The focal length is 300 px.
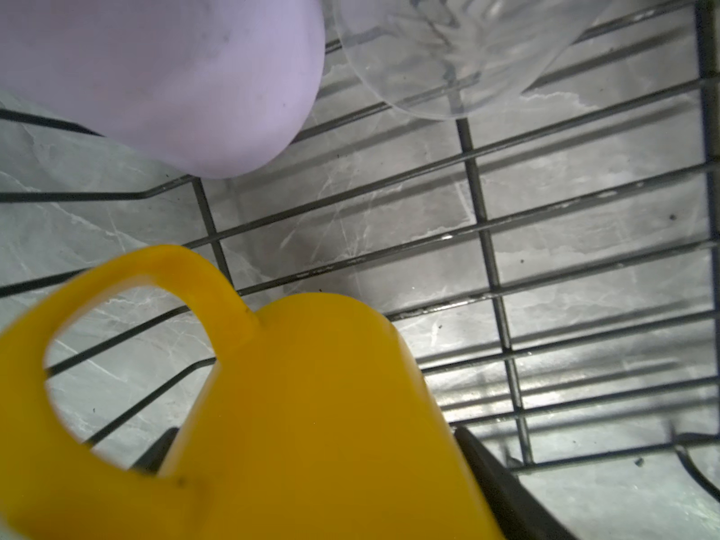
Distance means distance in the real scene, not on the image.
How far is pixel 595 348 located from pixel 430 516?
0.466ft

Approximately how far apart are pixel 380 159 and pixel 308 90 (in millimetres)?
48

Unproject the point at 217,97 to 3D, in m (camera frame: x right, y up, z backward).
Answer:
(-0.036, 0.041, -0.072)

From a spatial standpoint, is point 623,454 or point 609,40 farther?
point 623,454

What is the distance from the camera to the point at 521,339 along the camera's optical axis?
0.508ft

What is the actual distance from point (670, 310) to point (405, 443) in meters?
0.157

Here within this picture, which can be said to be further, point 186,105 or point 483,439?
point 483,439

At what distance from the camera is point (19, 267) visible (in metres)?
0.147

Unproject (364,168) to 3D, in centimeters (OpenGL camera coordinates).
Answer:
(0.1, 4.4, -14.3)

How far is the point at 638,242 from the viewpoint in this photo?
14.8 cm

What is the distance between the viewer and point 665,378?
0.519ft

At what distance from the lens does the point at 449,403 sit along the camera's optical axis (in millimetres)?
160

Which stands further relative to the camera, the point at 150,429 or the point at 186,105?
the point at 150,429

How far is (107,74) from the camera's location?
0.166 feet

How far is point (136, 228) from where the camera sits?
0.476 feet

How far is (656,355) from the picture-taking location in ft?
0.512

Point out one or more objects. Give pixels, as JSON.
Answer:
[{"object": "yellow mug", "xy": [280, 421]}]

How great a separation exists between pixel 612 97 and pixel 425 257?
94 millimetres
